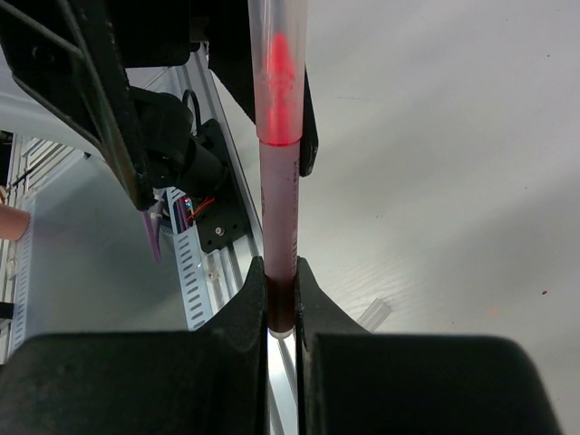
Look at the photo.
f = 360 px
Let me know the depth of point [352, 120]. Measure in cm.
40.5 centimeters
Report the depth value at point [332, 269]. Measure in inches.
14.0 inches
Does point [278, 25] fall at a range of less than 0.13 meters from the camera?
yes
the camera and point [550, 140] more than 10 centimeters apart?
yes
